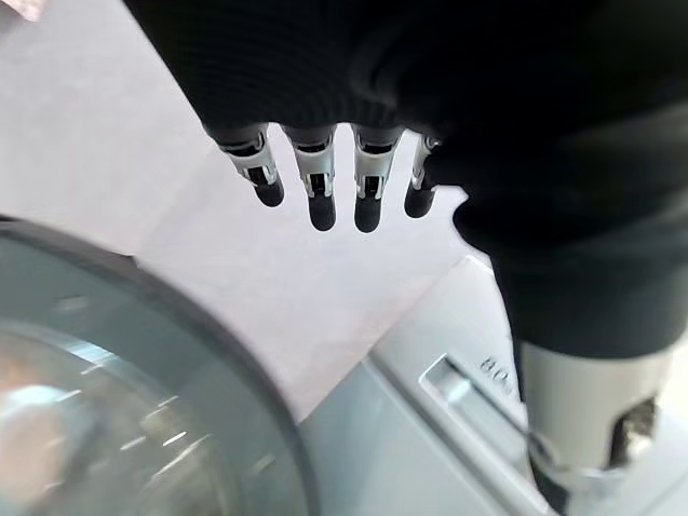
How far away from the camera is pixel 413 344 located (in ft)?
1.004

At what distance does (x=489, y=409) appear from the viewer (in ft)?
0.888

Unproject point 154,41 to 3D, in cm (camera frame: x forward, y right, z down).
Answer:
(7.1, -3.7, -4.3)

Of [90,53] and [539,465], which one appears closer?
[539,465]

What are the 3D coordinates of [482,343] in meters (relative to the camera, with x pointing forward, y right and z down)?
(0.285, 0.119, 0.074)

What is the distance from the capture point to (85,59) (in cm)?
80.6

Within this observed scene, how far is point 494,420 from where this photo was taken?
0.268 meters

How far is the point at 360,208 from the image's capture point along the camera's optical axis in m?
0.176

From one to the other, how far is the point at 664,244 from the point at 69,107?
1128mm

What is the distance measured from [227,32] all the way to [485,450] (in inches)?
12.41

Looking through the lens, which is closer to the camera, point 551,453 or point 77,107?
point 551,453

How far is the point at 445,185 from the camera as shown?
78mm

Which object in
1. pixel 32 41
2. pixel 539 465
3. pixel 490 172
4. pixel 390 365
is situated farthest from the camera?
pixel 32 41

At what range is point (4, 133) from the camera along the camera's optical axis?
80.7 cm

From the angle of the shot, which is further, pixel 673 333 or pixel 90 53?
pixel 90 53

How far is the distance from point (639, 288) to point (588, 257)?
1.3 cm

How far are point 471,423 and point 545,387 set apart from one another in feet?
0.747

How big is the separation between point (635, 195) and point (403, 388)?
0.909 ft

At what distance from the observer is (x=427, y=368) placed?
0.296 meters

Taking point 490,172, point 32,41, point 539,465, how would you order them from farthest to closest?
point 32,41 > point 539,465 > point 490,172

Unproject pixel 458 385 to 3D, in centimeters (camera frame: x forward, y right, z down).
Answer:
(28.3, 9.9, 11.0)

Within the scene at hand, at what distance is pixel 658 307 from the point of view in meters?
0.067

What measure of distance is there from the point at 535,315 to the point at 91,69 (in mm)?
1078
